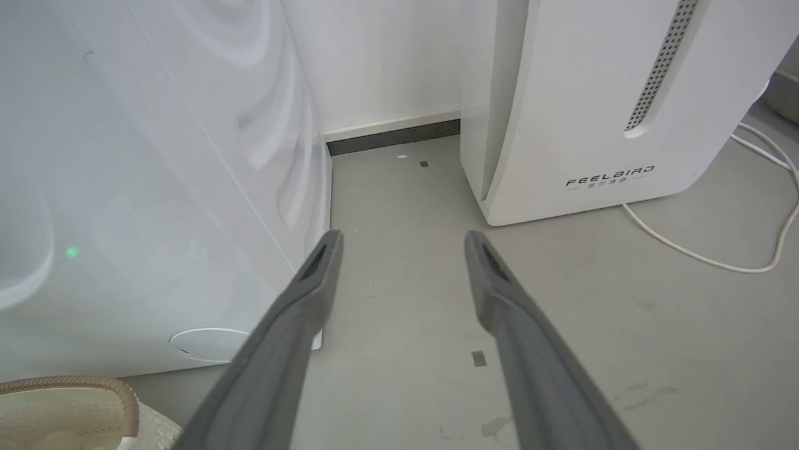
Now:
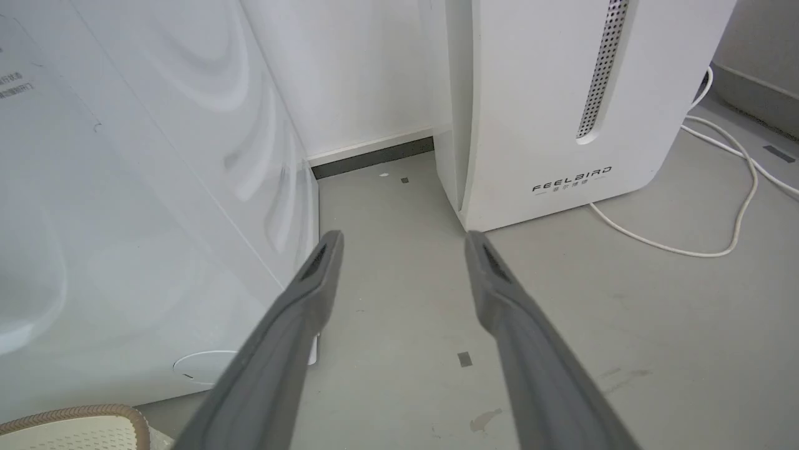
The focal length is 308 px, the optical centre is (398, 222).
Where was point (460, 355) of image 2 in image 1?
[474, 354]
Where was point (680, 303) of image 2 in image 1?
[714, 320]
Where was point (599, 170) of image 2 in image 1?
[641, 168]
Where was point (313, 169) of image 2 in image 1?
[329, 144]
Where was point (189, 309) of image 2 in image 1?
[189, 284]
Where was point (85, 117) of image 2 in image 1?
[74, 45]
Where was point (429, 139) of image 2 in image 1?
[456, 121]
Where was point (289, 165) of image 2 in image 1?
[305, 138]
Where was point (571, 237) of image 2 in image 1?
[600, 239]
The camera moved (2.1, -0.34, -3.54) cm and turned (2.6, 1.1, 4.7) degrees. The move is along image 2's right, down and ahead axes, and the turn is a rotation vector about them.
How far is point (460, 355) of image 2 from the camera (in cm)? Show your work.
Same point in image 1: (474, 354)
Lens distortion: small
With the camera's turn undone = (474, 354) rotated by (-2.6, -1.1, -4.7) degrees = (481, 364)
Parallax in x = 481 - 460 = 21 px
Pixels from centre = 481 - 398 = 83 px
Depth = (focal length * move right - pixels from centre * move ahead) / parallax = (308 * 2.1 - 83 * (-3.54)) / 21 = (646.8 - (-293.82)) / 21 = 940.62 / 21 = 44.8 cm
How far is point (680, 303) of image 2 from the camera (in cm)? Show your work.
Same point in image 1: (714, 320)
Lens distortion: too large to triangulate
Depth: about 44.3 cm
